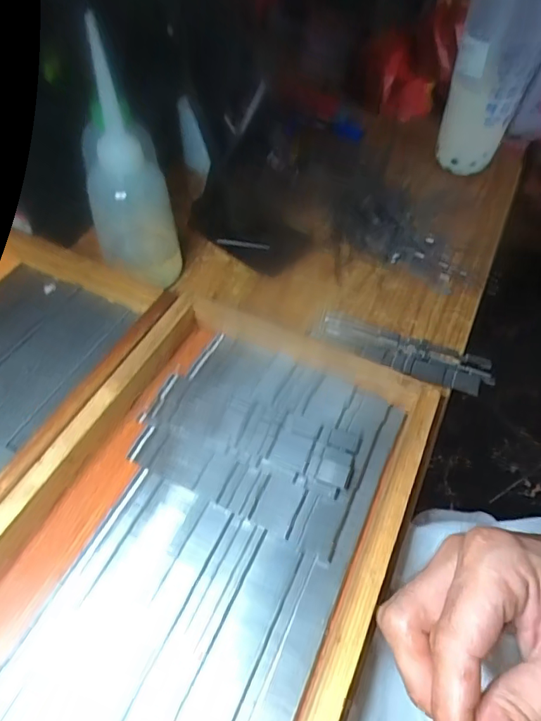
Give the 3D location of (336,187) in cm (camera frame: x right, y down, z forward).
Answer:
(6.3, -16.5, 45.5)

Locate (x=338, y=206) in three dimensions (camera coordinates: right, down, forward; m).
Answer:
(0.065, -0.148, 0.455)

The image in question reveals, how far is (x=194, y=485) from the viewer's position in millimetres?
295

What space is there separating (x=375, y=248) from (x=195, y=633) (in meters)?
0.34

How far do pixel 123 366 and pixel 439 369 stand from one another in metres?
0.23

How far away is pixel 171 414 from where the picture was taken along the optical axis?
0.32 meters

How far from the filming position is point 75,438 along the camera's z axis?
28.3 cm

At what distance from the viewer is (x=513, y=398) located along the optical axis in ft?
4.66

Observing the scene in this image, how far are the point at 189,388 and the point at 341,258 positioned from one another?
192mm

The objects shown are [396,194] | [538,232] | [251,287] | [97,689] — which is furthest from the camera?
[538,232]

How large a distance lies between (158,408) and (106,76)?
0.21 m

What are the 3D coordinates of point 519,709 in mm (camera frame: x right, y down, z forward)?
(100, 140, 192)

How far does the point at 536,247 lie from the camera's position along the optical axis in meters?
1.44

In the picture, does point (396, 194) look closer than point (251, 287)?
No

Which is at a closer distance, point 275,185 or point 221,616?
point 221,616

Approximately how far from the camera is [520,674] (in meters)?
0.20

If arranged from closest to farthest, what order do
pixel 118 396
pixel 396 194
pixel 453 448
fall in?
pixel 118 396, pixel 396 194, pixel 453 448

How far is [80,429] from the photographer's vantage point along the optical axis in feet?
0.94

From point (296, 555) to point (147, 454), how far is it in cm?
11.2

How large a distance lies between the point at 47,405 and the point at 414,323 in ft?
0.94

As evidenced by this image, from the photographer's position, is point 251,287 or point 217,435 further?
point 251,287

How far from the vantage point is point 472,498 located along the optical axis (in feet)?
3.72

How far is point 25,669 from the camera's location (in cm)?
23.9
